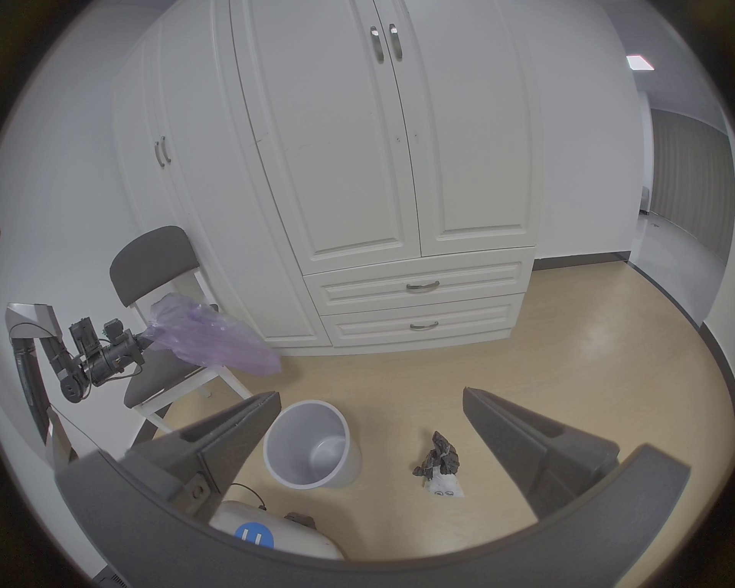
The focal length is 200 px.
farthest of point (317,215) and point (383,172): point (317,215)
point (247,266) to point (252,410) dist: 0.730 m
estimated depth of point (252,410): 0.066 m
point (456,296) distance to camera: 0.662 m
